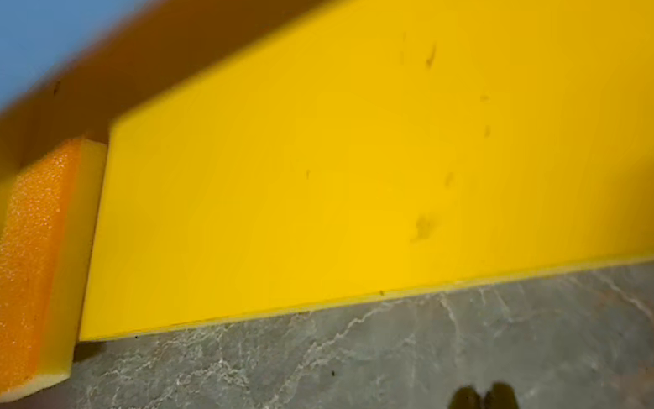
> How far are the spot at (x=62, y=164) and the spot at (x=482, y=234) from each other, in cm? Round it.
That's roughly 26 cm.
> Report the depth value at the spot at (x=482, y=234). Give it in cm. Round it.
16 cm or so.
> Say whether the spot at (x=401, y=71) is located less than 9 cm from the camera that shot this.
nope
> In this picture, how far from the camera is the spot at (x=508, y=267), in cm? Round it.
I'd estimate 15 cm.
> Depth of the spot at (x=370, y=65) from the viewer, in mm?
Looks like 205 mm.
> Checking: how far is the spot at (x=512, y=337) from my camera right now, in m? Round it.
Roughly 0.16 m from the viewpoint.
